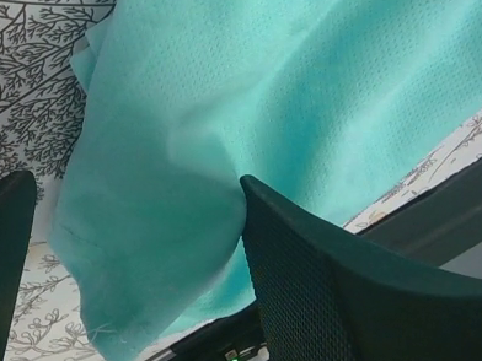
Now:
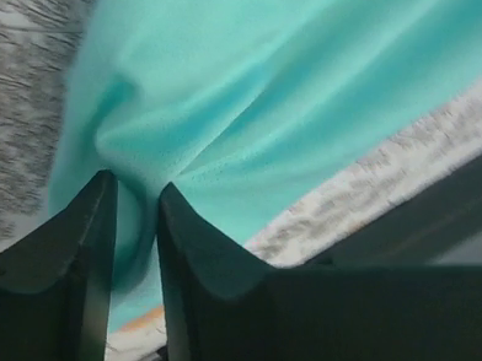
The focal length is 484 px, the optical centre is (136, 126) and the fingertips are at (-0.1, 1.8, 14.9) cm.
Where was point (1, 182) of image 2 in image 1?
[0, 169]
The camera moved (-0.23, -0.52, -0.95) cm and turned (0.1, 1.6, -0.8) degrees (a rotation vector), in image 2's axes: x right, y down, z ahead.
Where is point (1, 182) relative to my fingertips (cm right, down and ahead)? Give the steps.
Match in image 1: (0, 169)
Lens distortion: small
With the camera's turn undone = (0, 169) rotated by (-0.1, -1.6, 0.8) degrees = (-15, 168)
Disparity in x = -15 - 1 = -16 px
Pixels from centre = -15 - 136 = -151 px
Depth = (focal length * move right - pixels from centre * move ahead) / disparity = (484 * (-0.23) - (-151) * (-0.95)) / (-16) = (-111.32 - 143.45) / (-16) = -254.77 / (-16) = 15.9 cm
Right of the camera = (x - centre x) * depth / focal length = (1 - 136) * 15.9 / 484 = -4.4 cm
Down from the camera = (y - centre y) * depth / focal length = (182 - 126) * 15.9 / 484 = 1.8 cm
Offset = (right, down, depth) - fingertips = (-4.4, 1.8, 15.9) - (-0.1, 1.8, 14.9) = (-4.3, 0.0, 1.0) cm
Would closing now pinch that exact spot? maybe
